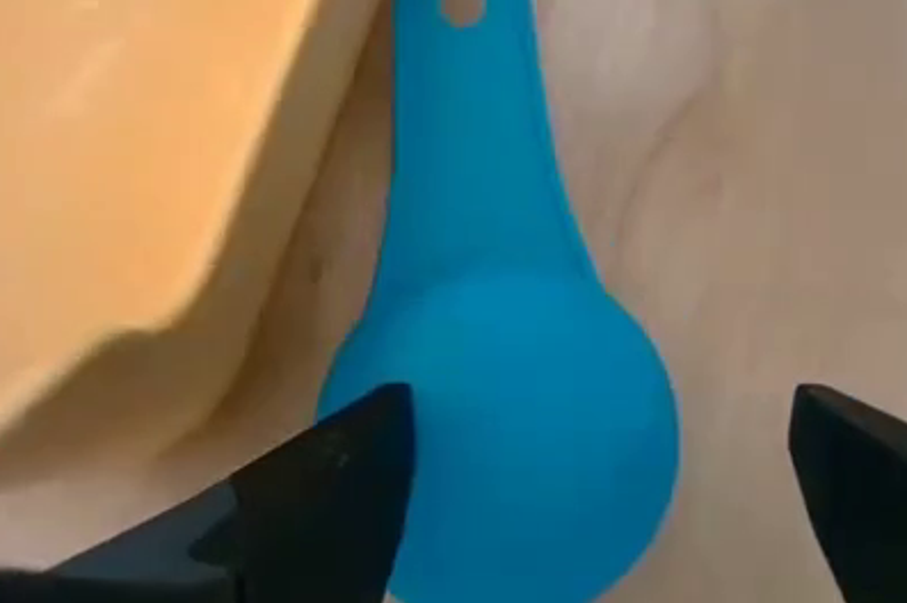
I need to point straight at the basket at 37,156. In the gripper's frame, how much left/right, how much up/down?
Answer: You'd move 11.0 centimeters left and 3.2 centimeters up.
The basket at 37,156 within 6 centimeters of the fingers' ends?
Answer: no
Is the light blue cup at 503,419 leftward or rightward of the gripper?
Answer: I'd say left.
